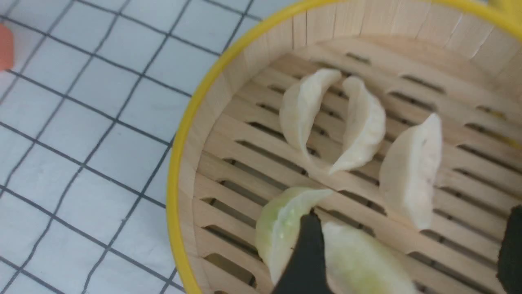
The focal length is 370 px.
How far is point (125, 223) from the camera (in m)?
0.253
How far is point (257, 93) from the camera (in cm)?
23.9
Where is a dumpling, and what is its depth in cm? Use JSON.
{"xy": [410, 164], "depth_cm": 20.0}
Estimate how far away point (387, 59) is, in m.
0.239
